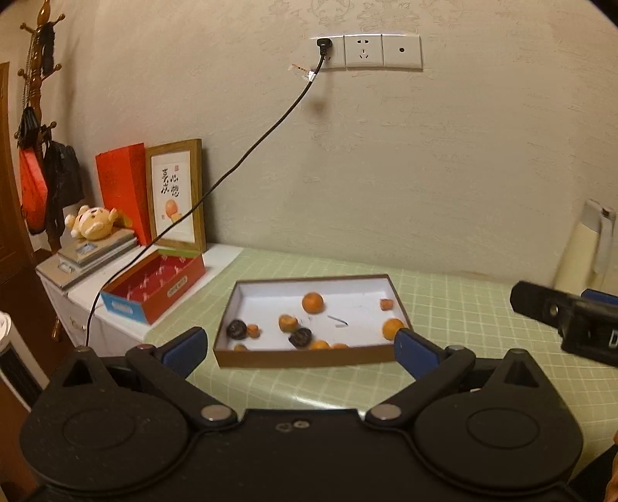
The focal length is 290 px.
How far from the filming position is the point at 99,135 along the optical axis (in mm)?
922

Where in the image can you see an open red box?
(155, 286)

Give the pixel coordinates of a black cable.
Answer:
[232,170]

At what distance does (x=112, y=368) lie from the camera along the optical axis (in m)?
0.078

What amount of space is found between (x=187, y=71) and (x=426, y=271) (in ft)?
2.956

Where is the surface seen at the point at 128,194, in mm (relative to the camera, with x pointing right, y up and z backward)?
(-612, 235, -852)

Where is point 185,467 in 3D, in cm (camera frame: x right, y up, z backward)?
(-2.3, -4.0, -4.2)

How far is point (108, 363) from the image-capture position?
0.079 metres

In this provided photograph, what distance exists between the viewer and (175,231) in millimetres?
865

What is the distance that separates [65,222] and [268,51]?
926 millimetres

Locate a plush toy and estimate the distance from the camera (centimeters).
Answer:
[95,222], 80.1 centimeters

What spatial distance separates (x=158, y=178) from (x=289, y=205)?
0.458 meters

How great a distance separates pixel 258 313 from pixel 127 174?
0.686 metres

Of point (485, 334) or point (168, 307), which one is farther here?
point (168, 307)

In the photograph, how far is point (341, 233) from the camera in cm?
75.1

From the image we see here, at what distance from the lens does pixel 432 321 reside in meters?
0.527

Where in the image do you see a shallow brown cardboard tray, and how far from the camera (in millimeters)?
(309, 357), 436 millimeters

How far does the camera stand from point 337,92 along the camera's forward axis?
0.586 meters

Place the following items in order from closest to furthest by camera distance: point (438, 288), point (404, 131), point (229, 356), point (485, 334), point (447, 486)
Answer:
point (447, 486) → point (229, 356) → point (485, 334) → point (404, 131) → point (438, 288)

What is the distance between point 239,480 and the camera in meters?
0.041

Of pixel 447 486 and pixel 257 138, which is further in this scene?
pixel 257 138
